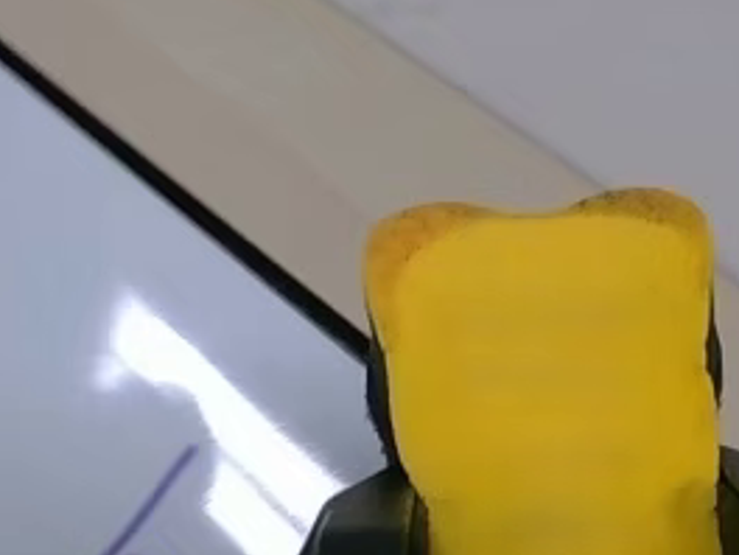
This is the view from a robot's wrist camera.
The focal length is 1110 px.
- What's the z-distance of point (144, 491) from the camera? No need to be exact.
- Approx. 199mm.
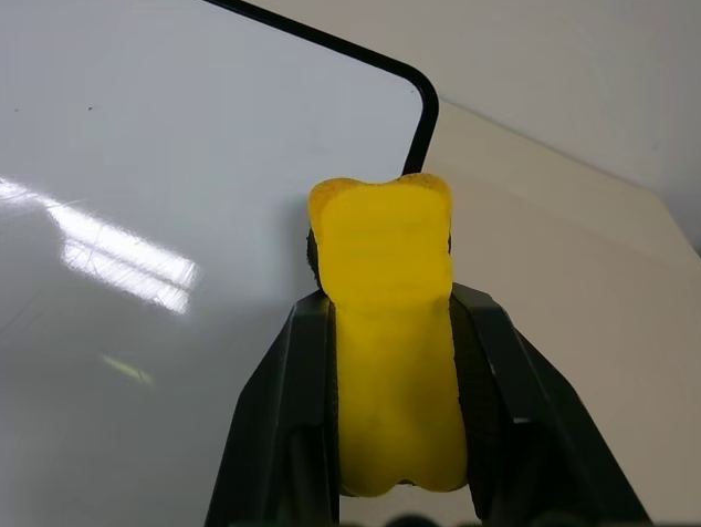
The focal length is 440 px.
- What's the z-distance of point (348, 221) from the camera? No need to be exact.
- Approx. 93mm.
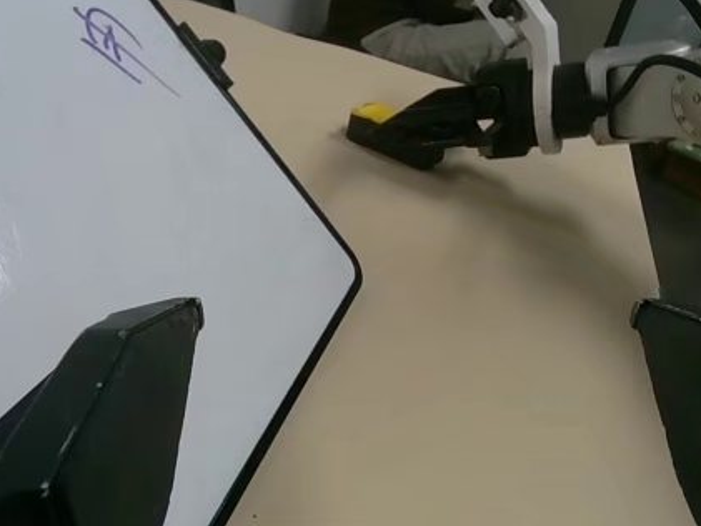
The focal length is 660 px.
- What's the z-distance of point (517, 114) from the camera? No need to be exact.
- Approx. 410mm.
